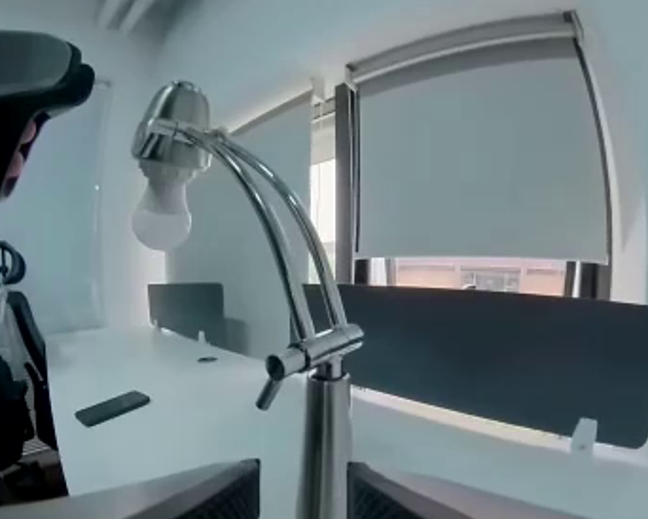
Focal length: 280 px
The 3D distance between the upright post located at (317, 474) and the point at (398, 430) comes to 42 centimeters.
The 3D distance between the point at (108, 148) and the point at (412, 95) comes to 176 centimeters.
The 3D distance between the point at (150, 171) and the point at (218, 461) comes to 40 centimeters.
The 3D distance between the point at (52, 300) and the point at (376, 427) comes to 183 centimeters.
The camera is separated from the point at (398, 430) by 46 centimeters.
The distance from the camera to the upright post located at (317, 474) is 12 centimeters.
